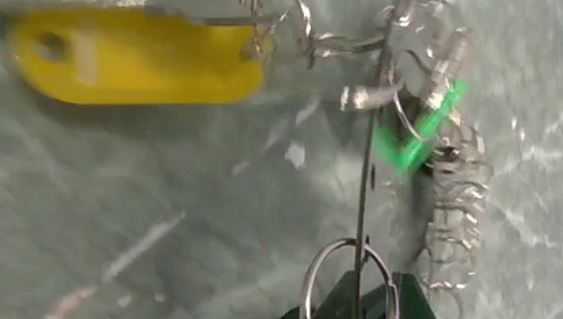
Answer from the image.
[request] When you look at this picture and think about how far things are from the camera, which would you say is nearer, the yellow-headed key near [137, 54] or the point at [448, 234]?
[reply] the yellow-headed key near [137, 54]
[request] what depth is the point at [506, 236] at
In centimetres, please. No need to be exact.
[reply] 26 centimetres
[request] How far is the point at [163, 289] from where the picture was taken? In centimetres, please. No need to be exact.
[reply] 16 centimetres
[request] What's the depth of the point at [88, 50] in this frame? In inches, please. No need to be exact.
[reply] 5 inches
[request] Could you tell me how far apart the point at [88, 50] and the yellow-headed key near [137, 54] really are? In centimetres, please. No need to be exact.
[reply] 1 centimetre
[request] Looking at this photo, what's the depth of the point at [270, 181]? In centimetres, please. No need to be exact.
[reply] 17 centimetres
